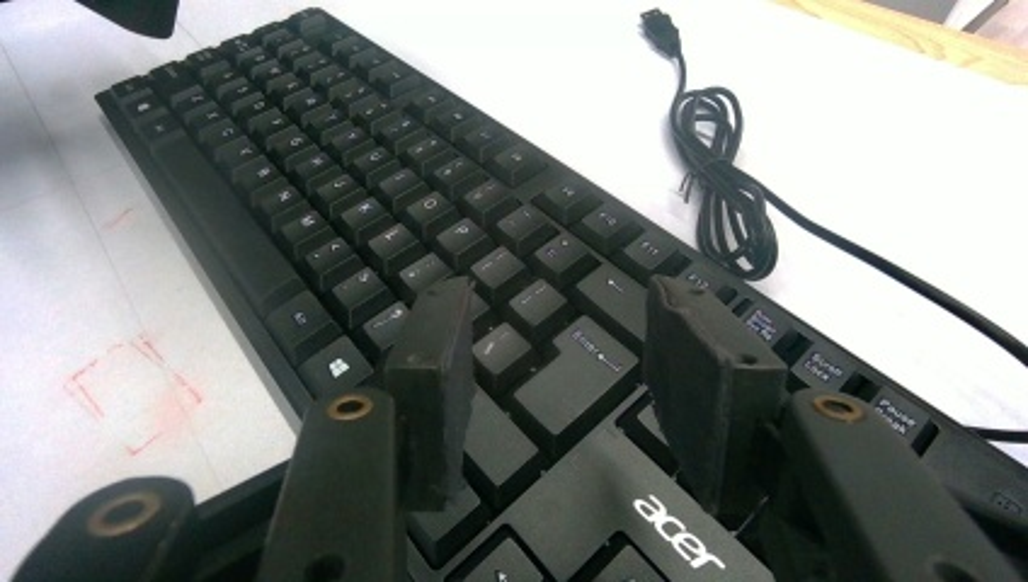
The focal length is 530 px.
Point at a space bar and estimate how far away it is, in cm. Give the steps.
Pixel: (263, 272)
Edge pixels: (206, 235), (244, 209)
Span in pixels = √((244 − 206)² + (235 − 209)²) = 46 px
Physical span ≈ 1.6 cm
Depth = focal length × physical span ÷ span in pixels = 530 × 1.6 ÷ 46 = 18.4 cm
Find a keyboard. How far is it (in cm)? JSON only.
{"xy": [347, 187], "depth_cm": 19.7}
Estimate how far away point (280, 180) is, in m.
0.203
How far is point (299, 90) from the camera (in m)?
0.245
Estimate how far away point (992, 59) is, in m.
0.317
